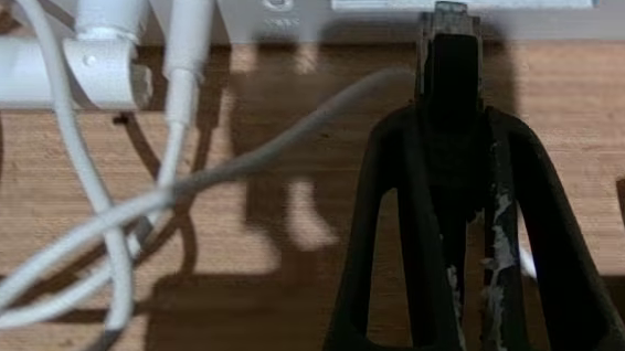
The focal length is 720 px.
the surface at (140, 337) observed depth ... 15.3 cm
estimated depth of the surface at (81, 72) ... 14.3 cm
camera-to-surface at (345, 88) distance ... 16.6 cm
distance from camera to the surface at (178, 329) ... 15.2 cm
